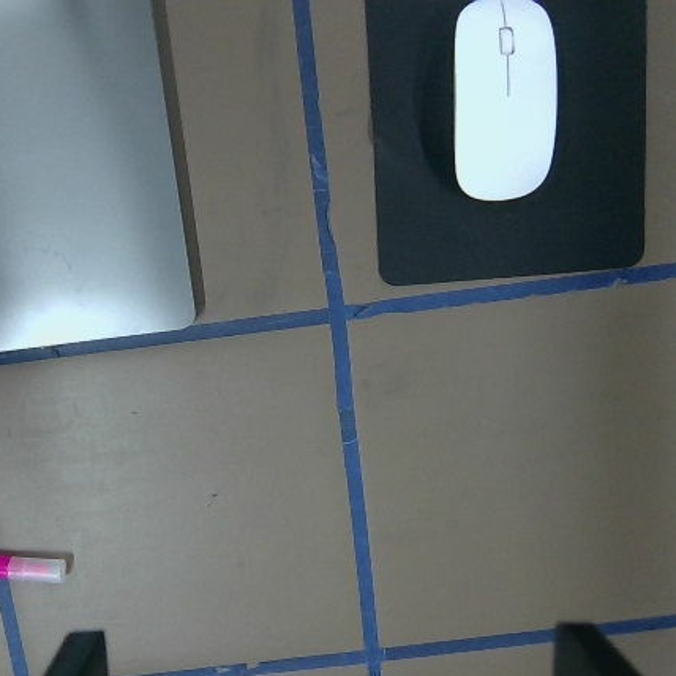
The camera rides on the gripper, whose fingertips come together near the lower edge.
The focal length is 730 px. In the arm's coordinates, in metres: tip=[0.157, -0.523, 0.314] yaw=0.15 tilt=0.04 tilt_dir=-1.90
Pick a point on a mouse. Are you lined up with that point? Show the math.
Mouse: pixel (506, 40)
Going straight down, the gripper lands at: (302, 403)
Gap right in the image ≈ 0.117 m
Gap up in the image ≈ 0.214 m
Image right, in the arm's axes = (cos(yaw), sin(yaw)) = (cos(0.15), sin(0.15)) = (0.989, 0.149)
Image up, in the arm's axes = (-sin(yaw), cos(yaw)) = (-0.149, 0.989)
Move = gap right * image right + gap up * image up = 0.117 * (0.989, 0.149) + 0.214 * (-0.149, 0.989) = (0.084, 0.229) m
New position = tip + move = (0.157, -0.523) + (0.084, 0.229) = (0.241, -0.294) m
Distance to move = sqrt(0.084^2 + 0.229^2) = 0.244 m
Lined up (within 0.02 m)? 0.244 >= 0.02, so no
